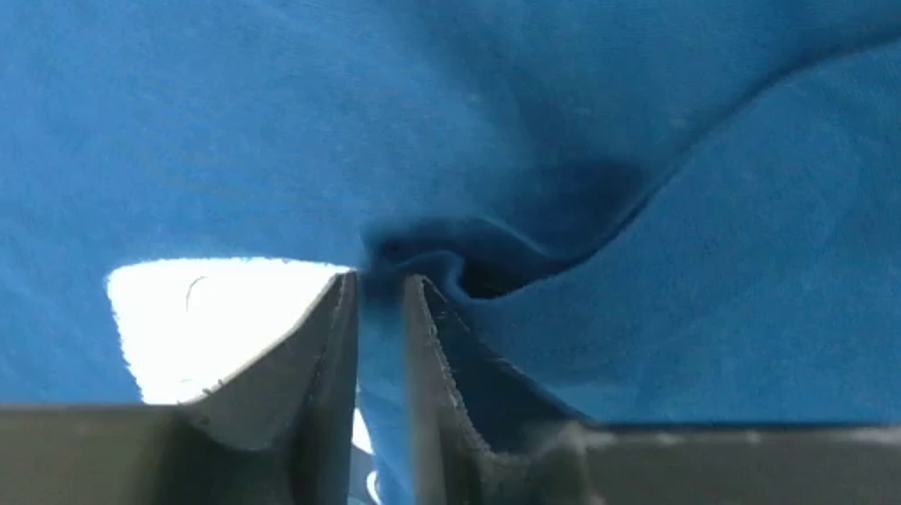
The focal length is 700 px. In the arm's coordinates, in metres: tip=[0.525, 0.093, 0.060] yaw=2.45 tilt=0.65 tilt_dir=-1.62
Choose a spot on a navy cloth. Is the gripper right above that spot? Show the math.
Navy cloth: at (570, 43)
Spot straight below the gripper: (443, 222)
Gap right in the image ≈ 0.029 m
Gap up in the image ≈ 0.049 m
Image right, in the arm's axes = (cos(yaw), sin(yaw)) = (cos(2.45), sin(2.45)) = (-0.770, 0.638)
Image up, in the arm's axes = (-sin(yaw), cos(yaw)) = (-0.638, -0.770)
Move = gap right × image right + gap up × image up = 0.029 × (-0.770, 0.638) + 0.049 × (-0.638, -0.770) = (-0.054, -0.019) m
New position = tip + move = (0.525, 0.093) + (-0.054, -0.019) = (0.471, 0.074) m
Distance to move = √((-0.054)² + (-0.019)²) = 0.057 m
Lined up (within 0.02 m)? 0.057 ≥ 0.02, so no
